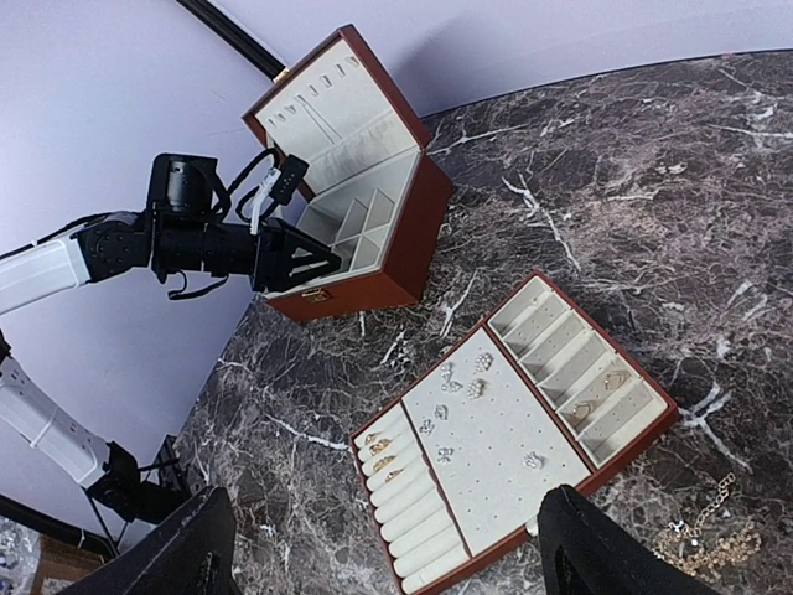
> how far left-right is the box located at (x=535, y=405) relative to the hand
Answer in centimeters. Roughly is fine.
10 to the right
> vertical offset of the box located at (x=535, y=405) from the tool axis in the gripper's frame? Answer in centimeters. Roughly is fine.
8 down
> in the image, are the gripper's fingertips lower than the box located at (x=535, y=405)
yes
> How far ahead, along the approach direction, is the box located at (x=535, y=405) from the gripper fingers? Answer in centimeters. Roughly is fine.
14
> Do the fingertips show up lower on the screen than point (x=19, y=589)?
no
